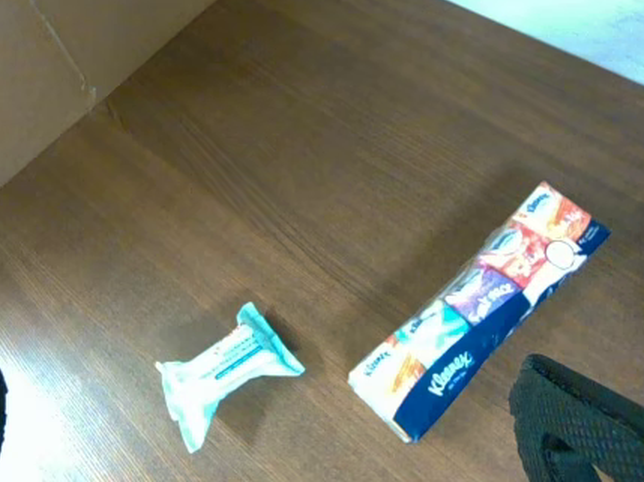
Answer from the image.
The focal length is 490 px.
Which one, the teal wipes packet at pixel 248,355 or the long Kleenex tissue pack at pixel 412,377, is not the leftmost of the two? The long Kleenex tissue pack
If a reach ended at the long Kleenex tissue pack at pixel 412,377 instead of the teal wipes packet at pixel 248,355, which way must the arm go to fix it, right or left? Left
